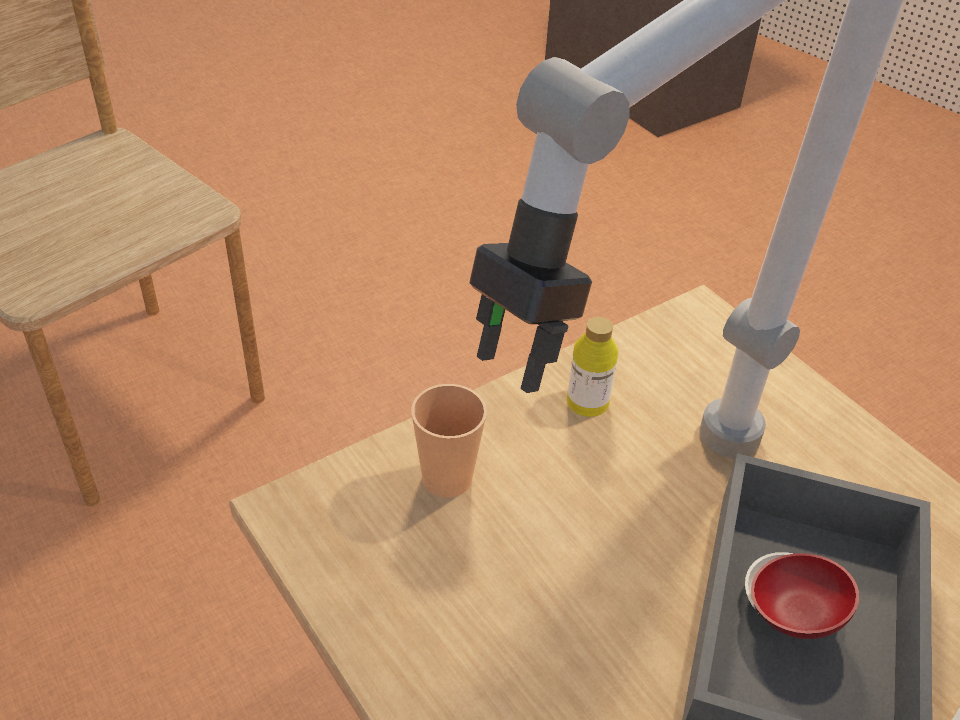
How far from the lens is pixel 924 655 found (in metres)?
0.93

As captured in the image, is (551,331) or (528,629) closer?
(551,331)

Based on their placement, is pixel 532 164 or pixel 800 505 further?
pixel 800 505

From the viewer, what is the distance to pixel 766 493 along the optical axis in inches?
43.59

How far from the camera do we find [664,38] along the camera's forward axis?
0.72 metres

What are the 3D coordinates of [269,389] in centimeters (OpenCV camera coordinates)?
(-43.7, 6.1, 211.9)

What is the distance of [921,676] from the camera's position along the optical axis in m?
0.91

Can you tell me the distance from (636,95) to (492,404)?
0.58 metres

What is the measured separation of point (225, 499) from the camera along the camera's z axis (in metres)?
1.91

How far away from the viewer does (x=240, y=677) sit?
64.76 inches

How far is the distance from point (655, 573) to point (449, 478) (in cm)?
23.9

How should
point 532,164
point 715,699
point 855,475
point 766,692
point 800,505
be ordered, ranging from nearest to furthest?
1. point 532,164
2. point 715,699
3. point 766,692
4. point 800,505
5. point 855,475

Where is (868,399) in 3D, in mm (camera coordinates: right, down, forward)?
(825, 84, 2166)

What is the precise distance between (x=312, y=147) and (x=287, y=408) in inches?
39.09

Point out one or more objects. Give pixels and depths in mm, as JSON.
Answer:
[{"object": "bottle", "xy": [593, 369], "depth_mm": 1177}]

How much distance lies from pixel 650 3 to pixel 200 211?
4.936 feet

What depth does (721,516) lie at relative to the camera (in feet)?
3.60

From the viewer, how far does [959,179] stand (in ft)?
9.22
